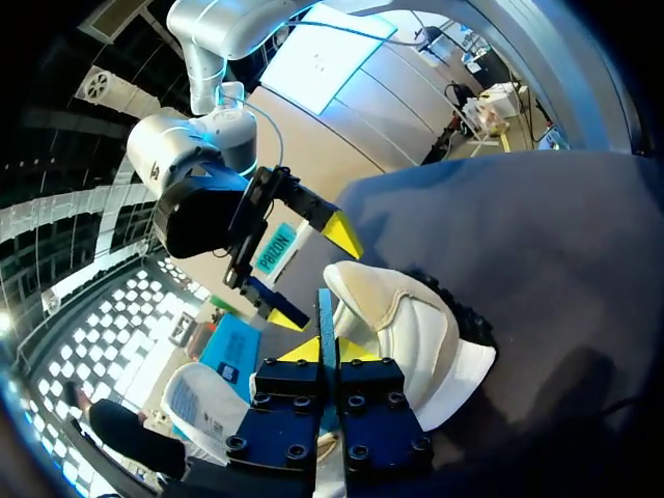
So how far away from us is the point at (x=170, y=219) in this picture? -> 12.3 cm
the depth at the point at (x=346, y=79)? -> 129.9 cm
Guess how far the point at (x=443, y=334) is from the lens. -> 10.1 cm
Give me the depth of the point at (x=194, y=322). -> 309.8 cm
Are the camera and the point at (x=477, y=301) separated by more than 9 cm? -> yes
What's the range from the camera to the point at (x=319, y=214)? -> 16.7 cm
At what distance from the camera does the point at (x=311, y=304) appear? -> 47.0 cm
